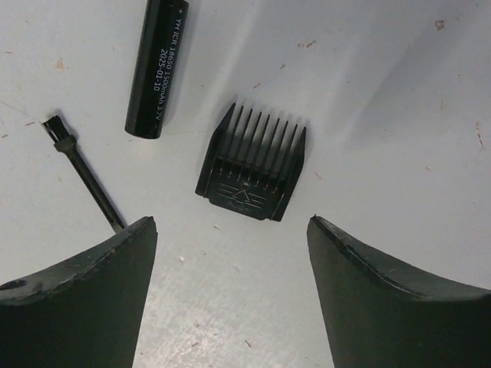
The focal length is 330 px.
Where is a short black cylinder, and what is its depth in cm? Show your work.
Pixel: (163, 19)
Edge pixels: (137, 63), (174, 71)
Apparent size = sqrt((174 - 137)**2 + (71 - 63)**2) = 38 px
True size ~ 1.7 cm
Depth = focal length * true size / apparent size = 330 * 1.7 / 38 = 14.8 cm
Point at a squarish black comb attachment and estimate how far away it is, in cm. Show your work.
Pixel: (253, 161)
Edge pixels: (237, 211), (269, 114)
Apparent size = sqrt((269 - 237)**2 + (211 - 114)**2) = 102 px
True size ~ 5.5 cm
Depth = focal length * true size / apparent size = 330 * 5.5 / 102 = 17.8 cm
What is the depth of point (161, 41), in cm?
14.6
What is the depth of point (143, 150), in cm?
18.2
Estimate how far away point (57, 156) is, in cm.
18.9
